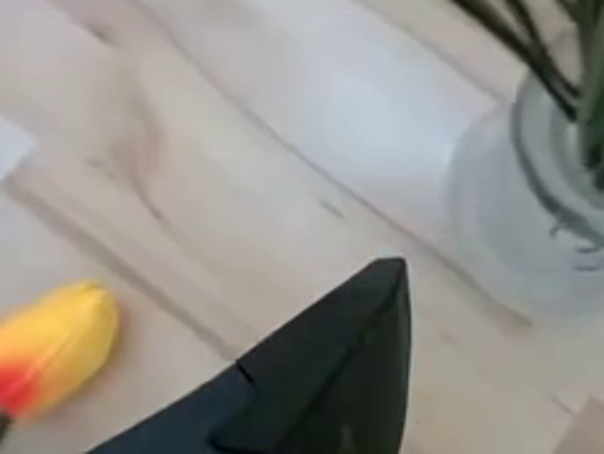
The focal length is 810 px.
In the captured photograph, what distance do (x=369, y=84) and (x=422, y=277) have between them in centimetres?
7.5

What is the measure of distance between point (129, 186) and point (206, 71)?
50 mm

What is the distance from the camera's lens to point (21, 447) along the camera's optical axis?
30.3cm

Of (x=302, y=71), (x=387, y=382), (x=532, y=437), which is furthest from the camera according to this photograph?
(x=302, y=71)

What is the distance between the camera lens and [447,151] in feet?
0.974

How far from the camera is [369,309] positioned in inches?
3.49

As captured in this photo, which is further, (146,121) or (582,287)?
(146,121)

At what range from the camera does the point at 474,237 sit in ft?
0.914

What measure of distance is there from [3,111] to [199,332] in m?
0.109

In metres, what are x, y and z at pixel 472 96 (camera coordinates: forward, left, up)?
(0.298, -0.064, 0.049)

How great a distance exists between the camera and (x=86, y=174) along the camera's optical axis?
0.315 metres

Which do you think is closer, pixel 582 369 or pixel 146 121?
pixel 582 369

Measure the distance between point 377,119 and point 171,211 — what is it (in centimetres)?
8.0

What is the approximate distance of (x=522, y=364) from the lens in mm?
282

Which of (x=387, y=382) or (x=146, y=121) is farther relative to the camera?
(x=146, y=121)

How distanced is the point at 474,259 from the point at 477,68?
0.240 ft

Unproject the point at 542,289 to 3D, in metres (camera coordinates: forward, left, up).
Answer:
(0.278, -0.084, -0.023)

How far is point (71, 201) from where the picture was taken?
31.4 centimetres

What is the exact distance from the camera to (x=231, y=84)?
312mm

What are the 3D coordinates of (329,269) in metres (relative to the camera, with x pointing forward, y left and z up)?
(0.297, -0.011, -0.015)

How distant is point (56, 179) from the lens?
316mm

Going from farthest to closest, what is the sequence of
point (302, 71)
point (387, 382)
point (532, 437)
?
point (302, 71) → point (532, 437) → point (387, 382)

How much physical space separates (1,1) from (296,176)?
131 mm
